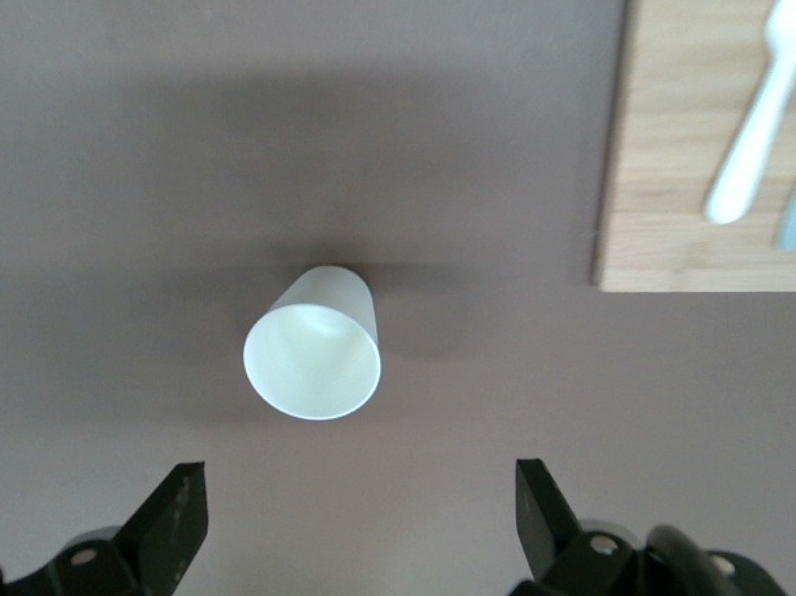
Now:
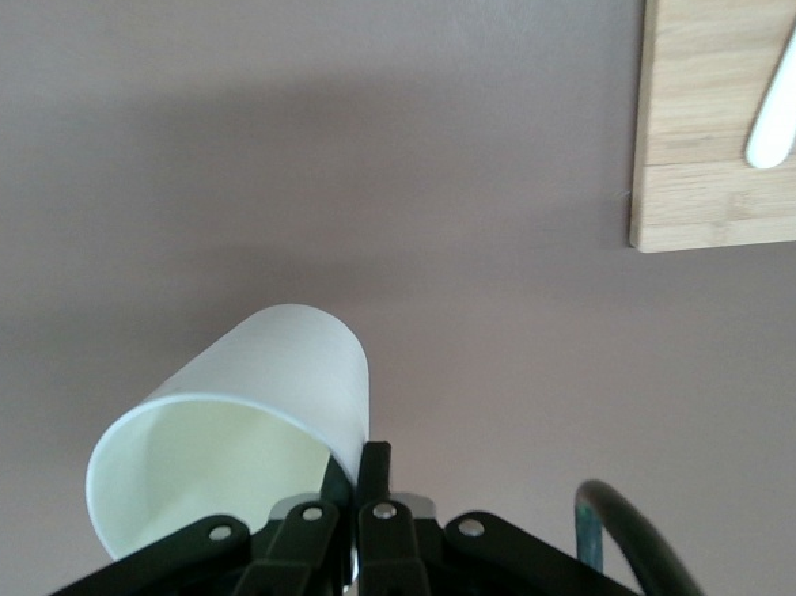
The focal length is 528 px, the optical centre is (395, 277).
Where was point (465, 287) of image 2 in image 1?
[435, 309]
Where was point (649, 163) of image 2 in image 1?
[616, 209]
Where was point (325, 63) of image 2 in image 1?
[317, 88]
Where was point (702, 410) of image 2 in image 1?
[653, 444]
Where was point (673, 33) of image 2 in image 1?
[644, 91]
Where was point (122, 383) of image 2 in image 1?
[100, 374]
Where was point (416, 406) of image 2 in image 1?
[381, 418]
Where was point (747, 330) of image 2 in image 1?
[700, 372]
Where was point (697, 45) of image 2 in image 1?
[666, 104]
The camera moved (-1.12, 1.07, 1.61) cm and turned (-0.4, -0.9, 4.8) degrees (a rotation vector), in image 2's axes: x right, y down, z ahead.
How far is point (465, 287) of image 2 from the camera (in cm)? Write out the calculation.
Same point in image 1: (435, 309)
Lens distortion: small
Corrected for the turn = (435, 309) rotated by (0.4, 0.9, -4.8) degrees = (446, 302)
Shift in x = 446 - 465 = -19 px
Pixels from centre = 446 - 395 = 51 px
Depth = (focal length * move right - pixels from centre * move ahead) / shift = (528 * (-1.12) - 51 * 1.61) / (-19) = (-591.36 - 82.11) / (-19) = -673.47 / (-19) = 35.4 cm
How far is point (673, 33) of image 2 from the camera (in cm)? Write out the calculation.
Same point in image 1: (644, 91)
Lens distortion: small
Corrected for the turn = (644, 91) rotated by (0.4, 0.9, -4.8) degrees = (638, 65)
Shift in x = 638 - 673 = -35 px
Pixels from centre = 638 - 395 = 243 px
Depth = (focal length * move right - pixels from centre * move ahead) / shift = (528 * (-1.12) - 243 * 1.61) / (-35) = (-591.36 - 391.23) / (-35) = -982.59 / (-35) = 28.1 cm
